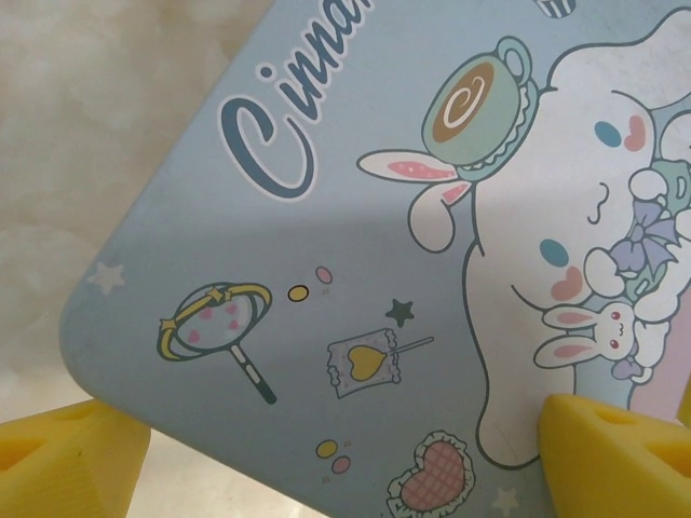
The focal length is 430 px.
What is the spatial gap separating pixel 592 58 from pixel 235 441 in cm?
11.7

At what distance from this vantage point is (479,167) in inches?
3.58

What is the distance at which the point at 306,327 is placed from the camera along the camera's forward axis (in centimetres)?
8.1

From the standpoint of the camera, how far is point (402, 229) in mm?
86

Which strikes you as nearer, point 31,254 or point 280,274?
point 280,274

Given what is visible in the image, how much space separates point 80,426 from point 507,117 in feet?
0.34

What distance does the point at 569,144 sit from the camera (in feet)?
0.32

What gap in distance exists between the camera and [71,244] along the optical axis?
0.14 meters

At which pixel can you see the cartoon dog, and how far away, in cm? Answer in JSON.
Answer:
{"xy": [606, 183], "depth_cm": 9.7}

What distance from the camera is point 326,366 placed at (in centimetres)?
8.1

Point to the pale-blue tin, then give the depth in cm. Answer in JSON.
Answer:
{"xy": [324, 216], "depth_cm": 8.3}

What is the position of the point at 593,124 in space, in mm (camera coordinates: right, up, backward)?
(60, 32, -99)

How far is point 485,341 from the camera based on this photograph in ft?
0.29

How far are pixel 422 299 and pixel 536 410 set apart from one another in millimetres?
36

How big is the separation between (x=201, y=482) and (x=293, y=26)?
0.14m

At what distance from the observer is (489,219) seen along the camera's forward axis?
0.09m

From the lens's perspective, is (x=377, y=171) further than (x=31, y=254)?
No

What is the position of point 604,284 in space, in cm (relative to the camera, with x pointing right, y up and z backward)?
(5.9, -0.5, -9.3)
